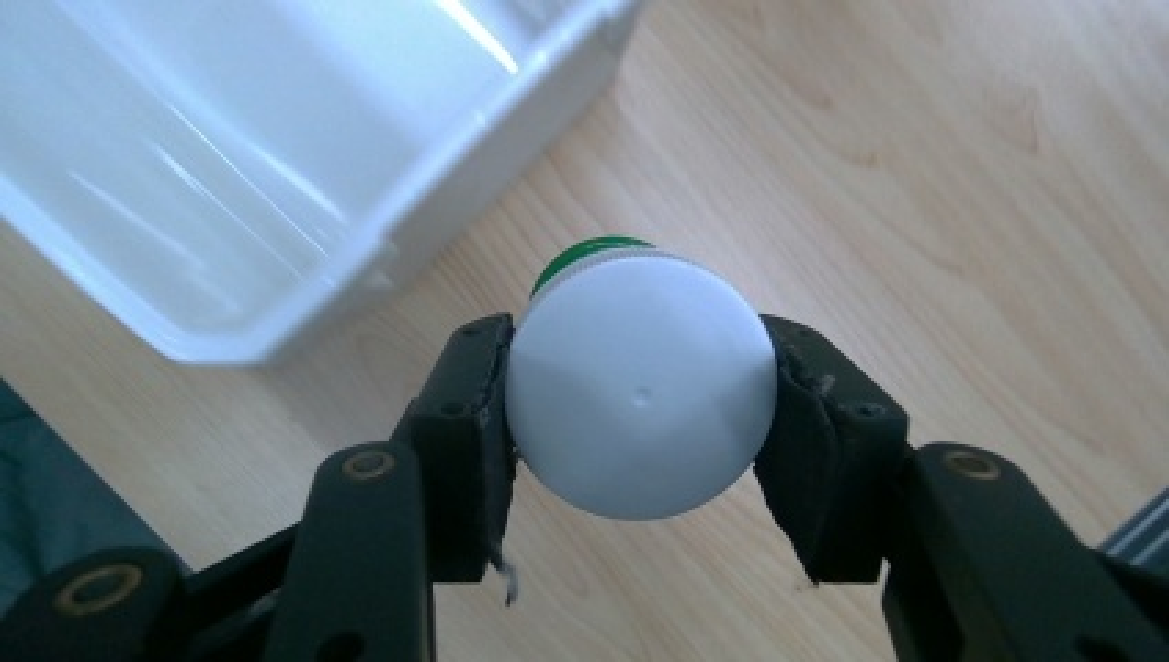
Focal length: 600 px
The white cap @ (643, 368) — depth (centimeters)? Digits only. 8.6
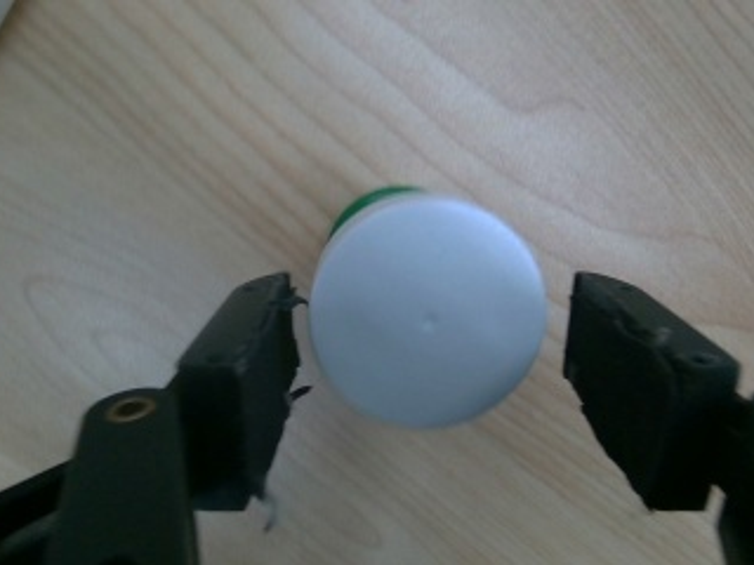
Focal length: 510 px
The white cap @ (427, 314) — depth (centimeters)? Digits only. 8.4
